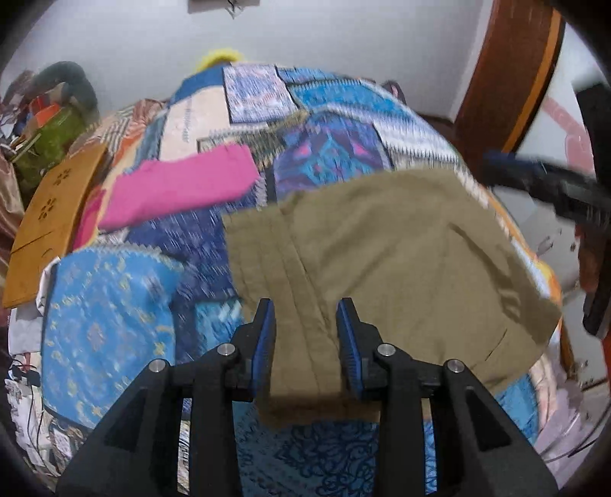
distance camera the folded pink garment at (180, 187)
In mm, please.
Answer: I'd estimate 293 mm.
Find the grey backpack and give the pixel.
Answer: No grey backpack in view, so I can't say.
